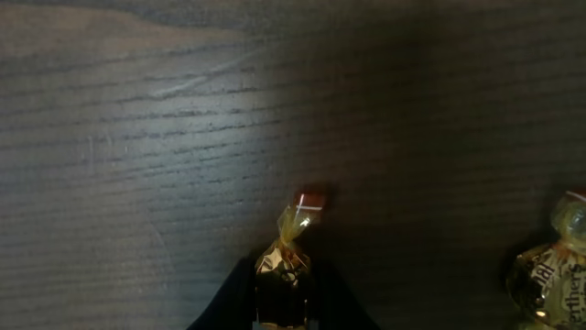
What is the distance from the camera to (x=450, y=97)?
87 millimetres

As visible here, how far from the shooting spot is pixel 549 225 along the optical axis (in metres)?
0.093

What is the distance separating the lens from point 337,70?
3.42 inches

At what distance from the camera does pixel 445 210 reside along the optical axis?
3.65 inches

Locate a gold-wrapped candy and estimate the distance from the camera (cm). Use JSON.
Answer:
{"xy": [291, 233], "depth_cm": 8.8}

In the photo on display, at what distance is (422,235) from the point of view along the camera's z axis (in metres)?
0.094

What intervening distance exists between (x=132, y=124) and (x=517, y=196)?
0.394 ft

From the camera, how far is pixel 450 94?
87 millimetres

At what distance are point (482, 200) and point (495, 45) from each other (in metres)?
0.046

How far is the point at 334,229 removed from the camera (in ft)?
0.310

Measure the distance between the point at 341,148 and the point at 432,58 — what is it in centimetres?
3.7

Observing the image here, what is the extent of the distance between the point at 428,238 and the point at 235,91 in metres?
0.075

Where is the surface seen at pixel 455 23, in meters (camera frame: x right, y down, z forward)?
(0.046, -0.041, 0.084)

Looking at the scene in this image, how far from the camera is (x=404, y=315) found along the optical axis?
99 mm

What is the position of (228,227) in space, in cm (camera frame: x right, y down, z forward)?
(-2.0, 1.9, 9.5)
